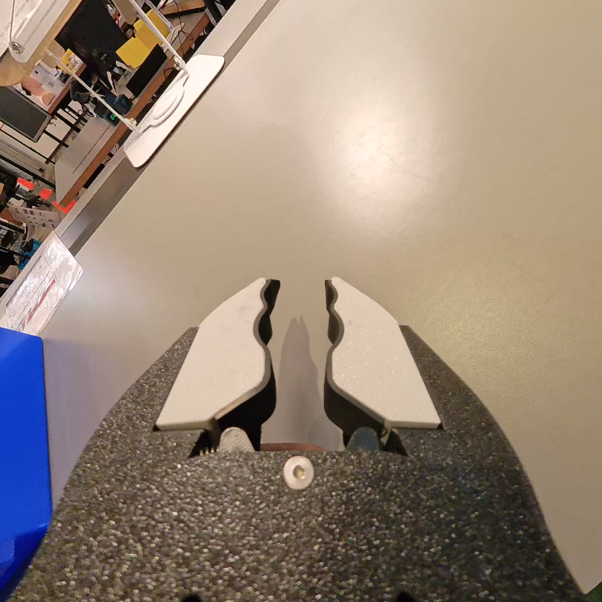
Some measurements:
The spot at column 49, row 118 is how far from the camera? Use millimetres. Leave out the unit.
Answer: 1974
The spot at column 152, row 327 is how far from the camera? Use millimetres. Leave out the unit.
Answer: 249
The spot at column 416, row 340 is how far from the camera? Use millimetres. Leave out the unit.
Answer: 87
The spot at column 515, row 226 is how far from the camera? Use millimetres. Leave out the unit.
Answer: 129
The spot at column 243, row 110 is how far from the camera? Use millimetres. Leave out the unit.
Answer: 315
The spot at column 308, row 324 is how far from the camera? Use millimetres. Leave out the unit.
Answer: 167
